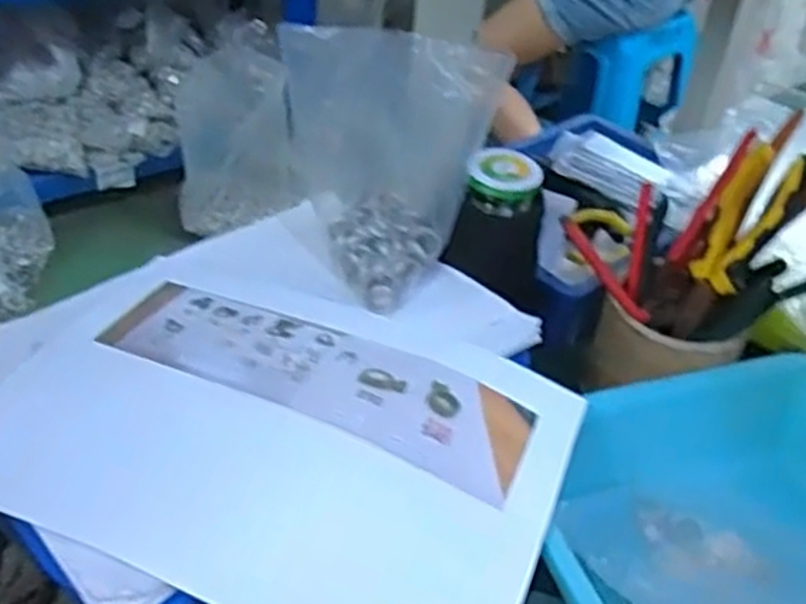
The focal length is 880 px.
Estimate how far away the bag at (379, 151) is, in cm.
54.2
